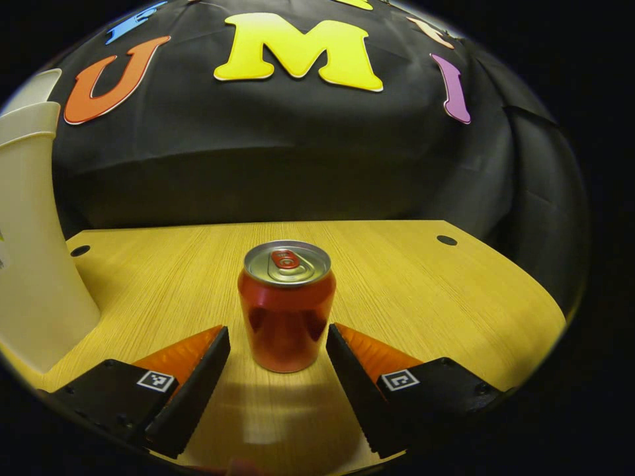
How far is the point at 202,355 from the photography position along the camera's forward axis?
0.088 meters

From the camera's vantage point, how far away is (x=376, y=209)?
484 millimetres

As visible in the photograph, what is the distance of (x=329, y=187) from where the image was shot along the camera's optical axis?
0.423 m

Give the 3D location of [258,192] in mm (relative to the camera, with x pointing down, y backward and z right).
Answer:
(-103, -393, -114)

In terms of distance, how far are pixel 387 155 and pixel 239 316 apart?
0.432 metres

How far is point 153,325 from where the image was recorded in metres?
0.153

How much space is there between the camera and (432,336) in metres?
0.179

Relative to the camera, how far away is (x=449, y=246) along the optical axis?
15.51 inches

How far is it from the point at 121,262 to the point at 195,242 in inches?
5.84

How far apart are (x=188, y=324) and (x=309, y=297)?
0.153 metres

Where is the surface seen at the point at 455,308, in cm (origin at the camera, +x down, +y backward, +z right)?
(9.9, -21.9, 18.4)

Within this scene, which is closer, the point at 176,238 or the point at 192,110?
the point at 192,110

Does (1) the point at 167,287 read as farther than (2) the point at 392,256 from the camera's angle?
No

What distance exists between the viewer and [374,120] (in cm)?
35.5

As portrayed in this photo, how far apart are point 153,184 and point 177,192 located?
0.056 m

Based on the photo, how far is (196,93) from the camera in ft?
0.825

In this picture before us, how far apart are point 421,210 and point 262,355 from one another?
54.4 cm

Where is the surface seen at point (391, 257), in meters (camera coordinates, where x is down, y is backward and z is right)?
(0.036, -0.337, 0.124)

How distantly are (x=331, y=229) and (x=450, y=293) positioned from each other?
0.878ft

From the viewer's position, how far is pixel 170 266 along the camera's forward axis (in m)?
0.256

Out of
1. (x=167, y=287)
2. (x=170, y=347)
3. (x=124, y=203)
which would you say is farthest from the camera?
(x=124, y=203)

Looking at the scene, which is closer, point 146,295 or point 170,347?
point 170,347

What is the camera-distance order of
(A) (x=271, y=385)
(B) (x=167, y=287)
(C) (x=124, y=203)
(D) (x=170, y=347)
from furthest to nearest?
(C) (x=124, y=203)
(B) (x=167, y=287)
(A) (x=271, y=385)
(D) (x=170, y=347)
